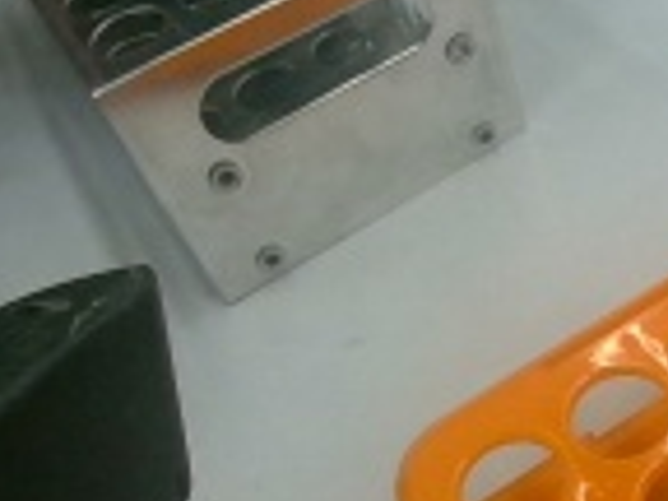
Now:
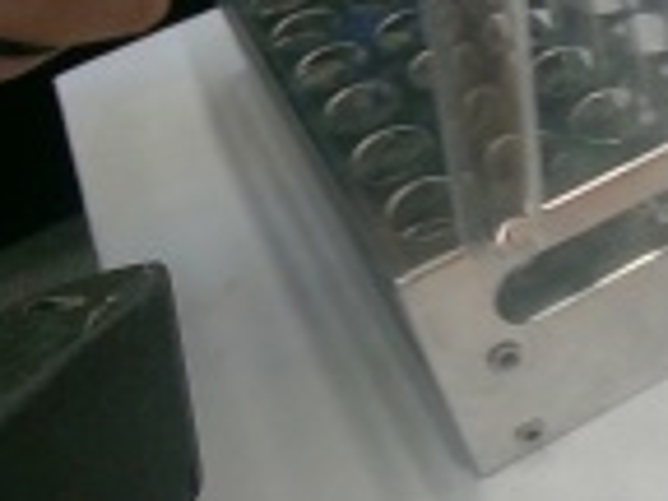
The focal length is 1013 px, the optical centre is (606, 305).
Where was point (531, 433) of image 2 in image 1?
[271, 258]
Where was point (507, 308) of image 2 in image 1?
[222, 129]
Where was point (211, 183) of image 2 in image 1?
out of view
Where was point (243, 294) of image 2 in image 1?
[11, 179]
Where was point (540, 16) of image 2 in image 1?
out of view
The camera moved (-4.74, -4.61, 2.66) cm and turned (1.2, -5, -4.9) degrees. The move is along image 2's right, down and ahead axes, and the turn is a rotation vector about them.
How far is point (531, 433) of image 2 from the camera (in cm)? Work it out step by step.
Same point in image 1: (271, 258)
Lens distortion: small
With the camera's turn undone = (271, 258) rotated by (-1.2, 5, 4.9) degrees = (371, 256)
Parallax in y = 256 - 433 = -177 px
Pixels from centre = 256 - 305 = -49 px
Depth = (focal length · move down - pixels from centre · move ahead) / parallax = (1013 · (-4.61) - (-49) · 2.66) / (-177) = (-4669.93 - (-130.34)) / (-177) = -4539.59 / (-177) = 25.6 cm
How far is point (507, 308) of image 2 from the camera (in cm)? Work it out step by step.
Same point in image 1: (222, 129)
Lens distortion: small
With the camera's turn undone = (222, 129) rotated by (-1.2, 5, 4.9) degrees = (336, 128)
Parallax in y = 128 - 308 = -180 px
Pixels from centre = 128 - 305 = -177 px
Depth = (focal length · move down - pixels from centre · move ahead) / parallax = (1013 · (-4.61) - (-177) · 2.66) / (-180) = (-4669.93 - (-470.82)) / (-180) = -4199.11 / (-180) = 23.3 cm
